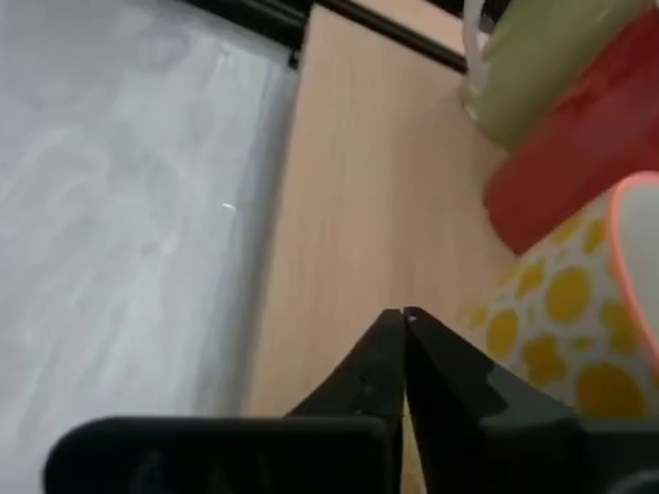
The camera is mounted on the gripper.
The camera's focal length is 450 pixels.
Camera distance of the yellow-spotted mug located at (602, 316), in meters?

0.079 m

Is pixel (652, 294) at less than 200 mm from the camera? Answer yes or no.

yes

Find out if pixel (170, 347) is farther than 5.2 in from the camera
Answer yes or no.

yes

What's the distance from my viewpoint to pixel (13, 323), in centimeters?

16.9 cm

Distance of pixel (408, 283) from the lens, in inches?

7.7 in

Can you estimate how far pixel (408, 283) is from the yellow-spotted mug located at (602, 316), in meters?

0.117 m

